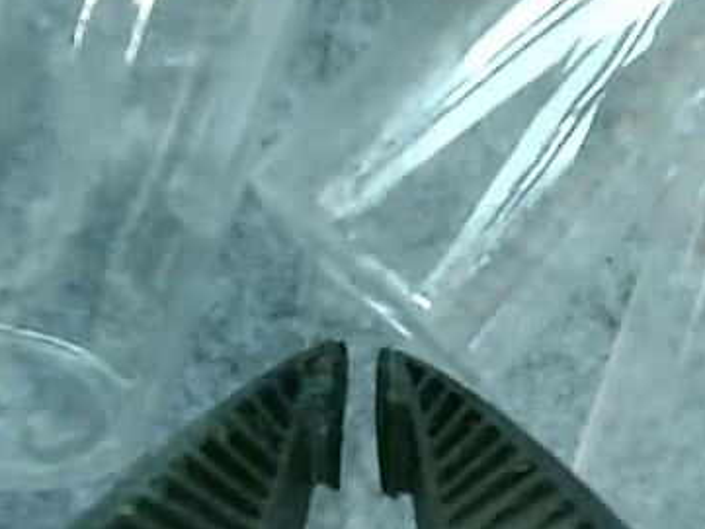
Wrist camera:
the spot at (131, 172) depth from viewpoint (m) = 0.13
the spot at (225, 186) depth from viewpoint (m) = 0.14
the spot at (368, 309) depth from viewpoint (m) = 0.13
